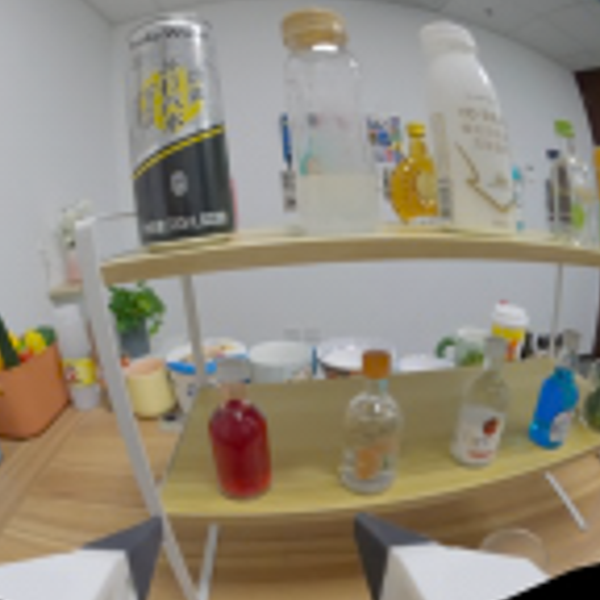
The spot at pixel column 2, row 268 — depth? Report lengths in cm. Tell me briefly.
Maybe 88.2 cm.
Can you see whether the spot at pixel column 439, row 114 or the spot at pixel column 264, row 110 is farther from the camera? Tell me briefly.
Probably the spot at pixel column 264, row 110.
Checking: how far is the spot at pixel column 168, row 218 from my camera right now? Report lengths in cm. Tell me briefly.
About 17.2 cm.
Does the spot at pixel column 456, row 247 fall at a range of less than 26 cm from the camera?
Yes.
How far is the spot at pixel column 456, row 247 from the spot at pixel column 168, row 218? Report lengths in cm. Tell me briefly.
About 14.6 cm apart.
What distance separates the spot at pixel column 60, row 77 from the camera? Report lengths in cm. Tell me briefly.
113.4 cm.
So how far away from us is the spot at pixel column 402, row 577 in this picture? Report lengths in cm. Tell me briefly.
Somewhere near 7.4 cm.
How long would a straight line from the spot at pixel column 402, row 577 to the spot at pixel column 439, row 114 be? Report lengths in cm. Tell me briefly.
I'd say 22.7 cm.
